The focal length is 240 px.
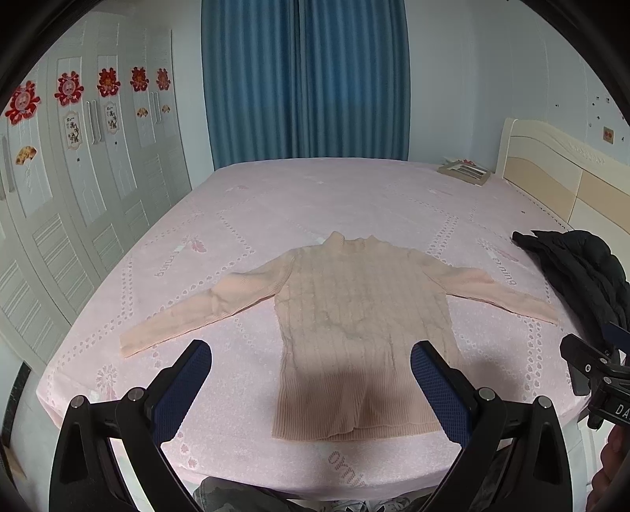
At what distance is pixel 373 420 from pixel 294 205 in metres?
0.780

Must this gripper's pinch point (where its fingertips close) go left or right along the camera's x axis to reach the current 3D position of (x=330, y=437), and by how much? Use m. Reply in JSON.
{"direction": "right", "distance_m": 0.027}

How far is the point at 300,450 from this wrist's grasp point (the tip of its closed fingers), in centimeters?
24.7

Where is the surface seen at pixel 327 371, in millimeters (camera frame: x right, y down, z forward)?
(25, 158, 370)

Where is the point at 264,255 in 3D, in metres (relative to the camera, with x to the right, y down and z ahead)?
(-0.128, -0.048, 0.644)

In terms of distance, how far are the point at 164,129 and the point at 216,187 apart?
1.344m

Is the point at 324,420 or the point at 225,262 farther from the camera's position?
the point at 225,262

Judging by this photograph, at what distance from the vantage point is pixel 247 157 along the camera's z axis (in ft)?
6.856

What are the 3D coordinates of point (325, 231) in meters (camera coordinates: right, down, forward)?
(0.041, -0.129, 0.734)

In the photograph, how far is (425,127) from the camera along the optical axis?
180.9cm

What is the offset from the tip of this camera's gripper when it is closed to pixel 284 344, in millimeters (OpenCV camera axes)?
(-48, 93, 289)

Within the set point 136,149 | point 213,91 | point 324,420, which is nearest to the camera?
point 324,420

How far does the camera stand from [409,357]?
37.0 cm

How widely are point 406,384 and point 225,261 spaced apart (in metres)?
0.529

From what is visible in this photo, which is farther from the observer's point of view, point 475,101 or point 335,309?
point 475,101

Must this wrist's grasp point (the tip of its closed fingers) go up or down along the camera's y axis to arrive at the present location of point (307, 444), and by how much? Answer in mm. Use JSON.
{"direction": "down", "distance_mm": 200}

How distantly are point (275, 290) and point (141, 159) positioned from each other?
1860 millimetres

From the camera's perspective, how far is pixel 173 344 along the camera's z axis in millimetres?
416

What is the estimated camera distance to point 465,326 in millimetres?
420

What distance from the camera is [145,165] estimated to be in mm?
1512

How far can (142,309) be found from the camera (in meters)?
0.490

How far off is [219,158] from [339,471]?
249.3 centimetres

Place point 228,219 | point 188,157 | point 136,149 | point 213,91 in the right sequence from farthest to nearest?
point 188,157 → point 213,91 → point 136,149 → point 228,219

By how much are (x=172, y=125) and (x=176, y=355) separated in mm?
2413

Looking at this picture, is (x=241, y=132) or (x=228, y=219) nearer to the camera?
(x=228, y=219)

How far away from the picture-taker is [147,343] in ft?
1.347

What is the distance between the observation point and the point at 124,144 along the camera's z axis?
3.932 feet
